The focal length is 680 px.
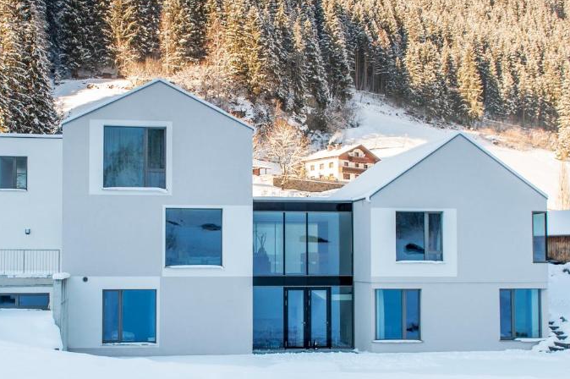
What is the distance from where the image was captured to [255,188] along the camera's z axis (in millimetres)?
46383

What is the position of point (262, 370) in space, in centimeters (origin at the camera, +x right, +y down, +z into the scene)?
(-50, 401, 1497)

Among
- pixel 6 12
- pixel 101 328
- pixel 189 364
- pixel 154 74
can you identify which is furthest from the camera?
pixel 154 74

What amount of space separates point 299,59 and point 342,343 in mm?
49836

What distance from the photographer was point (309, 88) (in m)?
68.3

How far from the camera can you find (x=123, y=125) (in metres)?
19.1

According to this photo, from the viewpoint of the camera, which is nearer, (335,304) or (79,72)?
(335,304)

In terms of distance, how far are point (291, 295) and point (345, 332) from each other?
6.76 feet

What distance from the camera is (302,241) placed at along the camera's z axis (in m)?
21.0

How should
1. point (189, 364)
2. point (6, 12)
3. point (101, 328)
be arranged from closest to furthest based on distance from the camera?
point (189, 364) < point (101, 328) < point (6, 12)

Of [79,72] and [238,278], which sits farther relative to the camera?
[79,72]

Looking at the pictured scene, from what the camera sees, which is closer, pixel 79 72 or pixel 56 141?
pixel 56 141

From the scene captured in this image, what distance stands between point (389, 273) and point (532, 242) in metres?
4.66

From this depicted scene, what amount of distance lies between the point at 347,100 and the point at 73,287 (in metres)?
60.3

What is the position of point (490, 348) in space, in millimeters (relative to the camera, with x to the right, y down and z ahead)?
(6112, 4755, 20237)

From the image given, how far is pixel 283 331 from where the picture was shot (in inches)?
805

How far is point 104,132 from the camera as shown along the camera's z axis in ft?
62.5

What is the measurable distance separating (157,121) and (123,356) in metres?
6.58

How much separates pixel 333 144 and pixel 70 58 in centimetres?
2647

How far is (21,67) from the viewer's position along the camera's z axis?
40.8 m

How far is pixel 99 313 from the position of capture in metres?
18.5

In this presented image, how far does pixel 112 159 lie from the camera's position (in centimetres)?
1905

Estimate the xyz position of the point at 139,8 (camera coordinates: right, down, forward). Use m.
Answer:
(-14.31, -17.86, 67.61)
